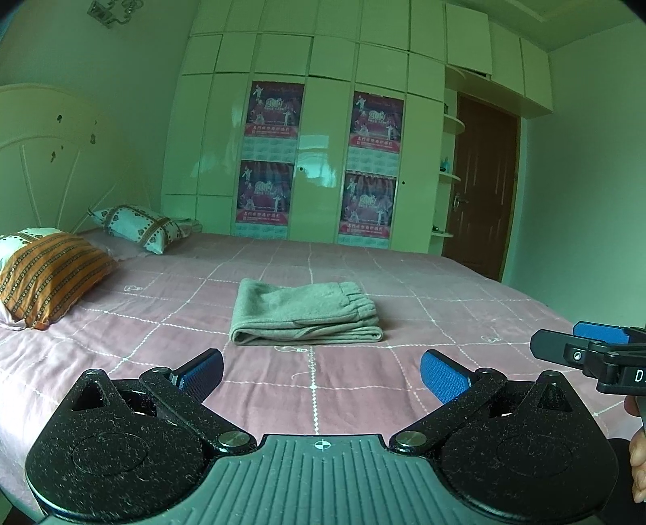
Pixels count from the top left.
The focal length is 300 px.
Pixel [292, 431] and the brown door seen at [483, 186] sit about 3075 mm from each other.
Along the camera's viewing axis, the brown door seen at [483, 186] is 2651 mm out.
From the viewpoint, pixel [299, 187] is farther than pixel [292, 431] by approximately 1799 mm.
The segment joining the pink checked bed seen at [444, 307] and pixel [256, 392] has a length of 622 mm.
Comparing how far pixel [529, 274] and the pink checked bed seen at [444, 307] are from the camera, the farther is pixel [529, 274].
